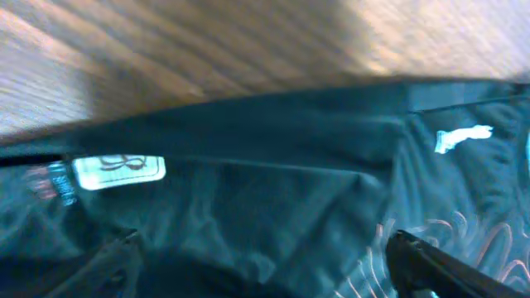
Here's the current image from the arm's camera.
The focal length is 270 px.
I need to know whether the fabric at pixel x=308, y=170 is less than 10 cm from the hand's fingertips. yep
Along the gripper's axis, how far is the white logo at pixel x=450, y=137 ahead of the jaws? 11.0 cm
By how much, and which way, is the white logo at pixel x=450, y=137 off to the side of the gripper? right: 13.6 cm
